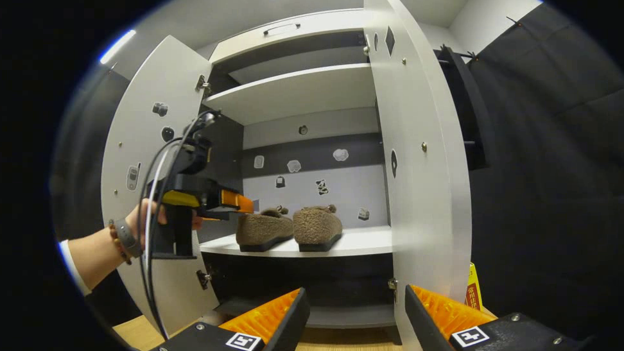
the spot at column 421, row 172 depth value (cm)	14.4
the spot at column 289, row 66 depth value (cm)	56.5
the spot at column 318, row 296 depth value (cm)	45.3
the spot at column 326, row 165 depth value (cm)	68.0
the spot at column 351, row 172 depth value (cm)	66.2
